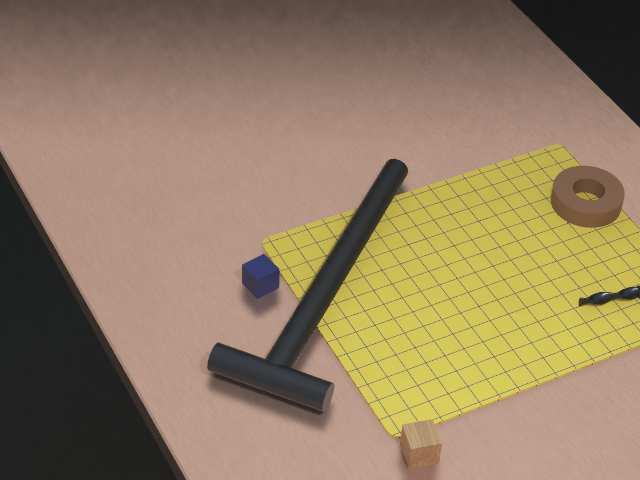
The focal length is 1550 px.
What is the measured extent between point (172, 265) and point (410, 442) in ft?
1.03

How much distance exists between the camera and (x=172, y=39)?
1715mm

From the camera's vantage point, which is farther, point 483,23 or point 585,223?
point 483,23

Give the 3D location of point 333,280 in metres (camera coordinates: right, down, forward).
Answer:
(0.012, 0.037, 1.425)

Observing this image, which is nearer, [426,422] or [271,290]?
[426,422]

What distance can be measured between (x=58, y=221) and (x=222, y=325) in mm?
211

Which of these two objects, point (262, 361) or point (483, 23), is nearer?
point (262, 361)

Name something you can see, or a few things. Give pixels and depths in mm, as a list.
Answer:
- cube [420,443]: 1288 mm

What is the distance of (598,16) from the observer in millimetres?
3035

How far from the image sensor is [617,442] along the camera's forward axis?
1.33 m

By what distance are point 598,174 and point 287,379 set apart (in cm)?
41.6

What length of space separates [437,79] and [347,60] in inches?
4.01

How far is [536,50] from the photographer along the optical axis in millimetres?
1725

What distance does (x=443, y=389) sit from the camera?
53.65 inches

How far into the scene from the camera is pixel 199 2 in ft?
5.80

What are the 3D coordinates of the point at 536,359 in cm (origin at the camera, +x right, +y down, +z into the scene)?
(19.5, 10.8, 139.2)

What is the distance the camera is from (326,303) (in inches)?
55.52

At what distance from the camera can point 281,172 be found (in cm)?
156.4
